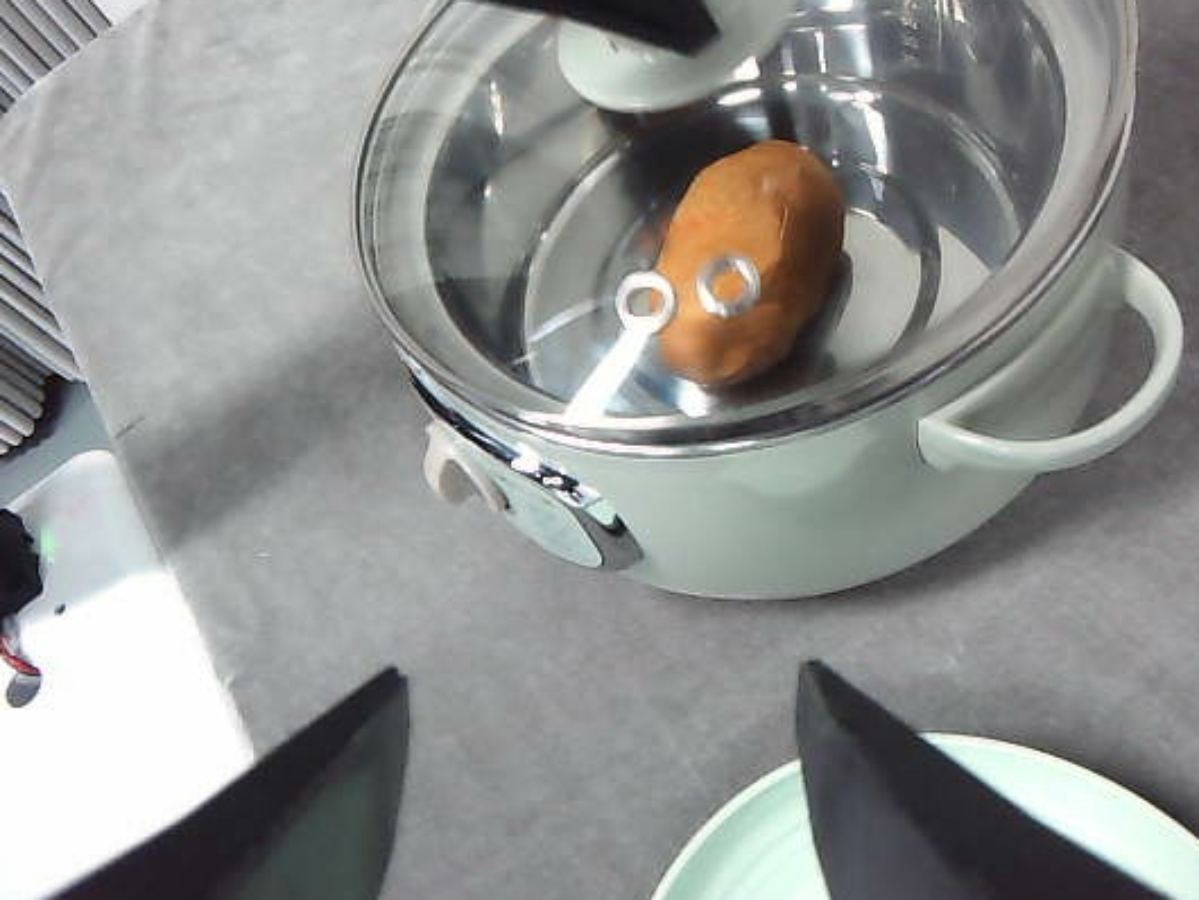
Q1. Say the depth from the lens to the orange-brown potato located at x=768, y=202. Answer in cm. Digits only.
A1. 34

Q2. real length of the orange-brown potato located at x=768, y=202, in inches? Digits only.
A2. 3

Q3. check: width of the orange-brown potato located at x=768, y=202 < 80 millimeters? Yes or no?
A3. Yes.

